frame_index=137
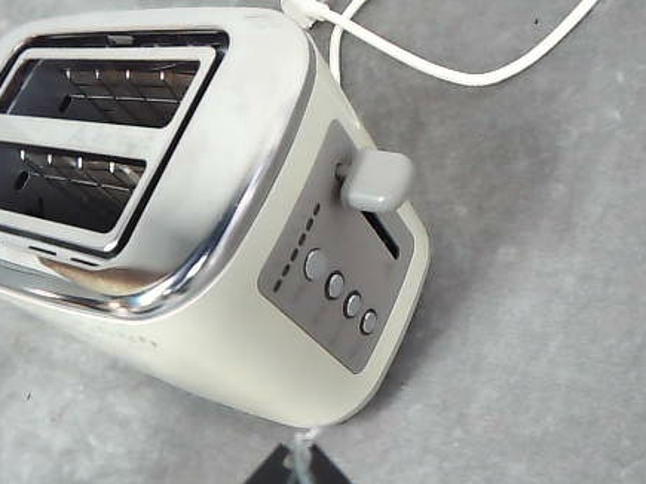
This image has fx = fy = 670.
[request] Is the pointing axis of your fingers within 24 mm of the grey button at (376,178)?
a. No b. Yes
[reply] a
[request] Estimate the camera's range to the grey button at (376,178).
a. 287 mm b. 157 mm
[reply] a
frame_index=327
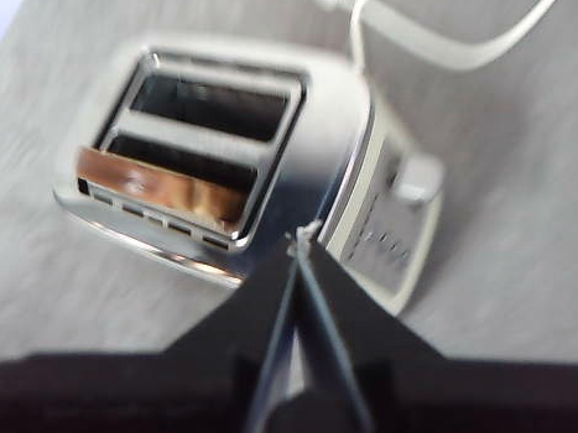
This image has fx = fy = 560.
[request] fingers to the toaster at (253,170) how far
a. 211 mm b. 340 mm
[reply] a
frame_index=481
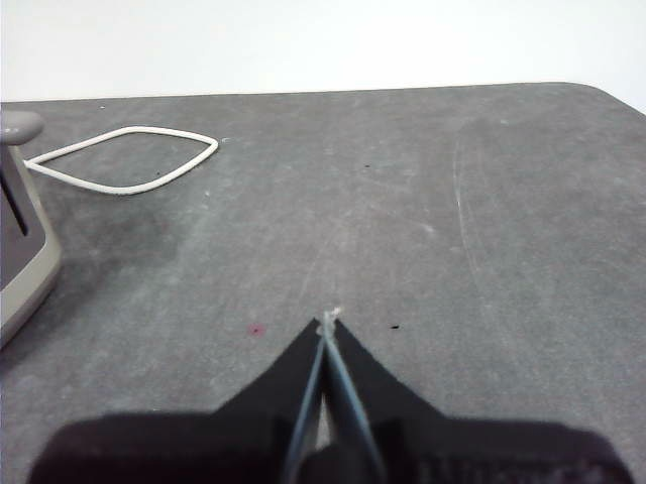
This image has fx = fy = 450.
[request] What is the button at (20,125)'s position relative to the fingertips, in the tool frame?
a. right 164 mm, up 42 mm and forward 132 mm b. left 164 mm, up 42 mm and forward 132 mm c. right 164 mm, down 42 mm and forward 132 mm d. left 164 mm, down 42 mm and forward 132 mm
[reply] b
